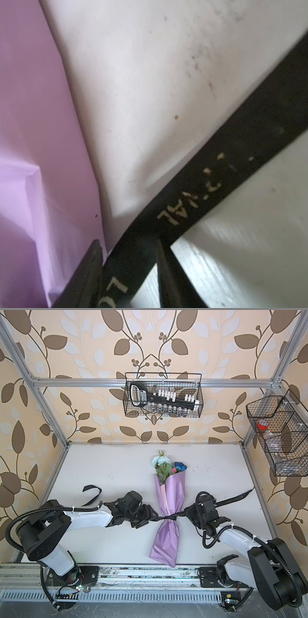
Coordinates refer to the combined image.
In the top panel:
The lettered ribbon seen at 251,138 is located 7.8 centimeters from the end effector's fingertips.
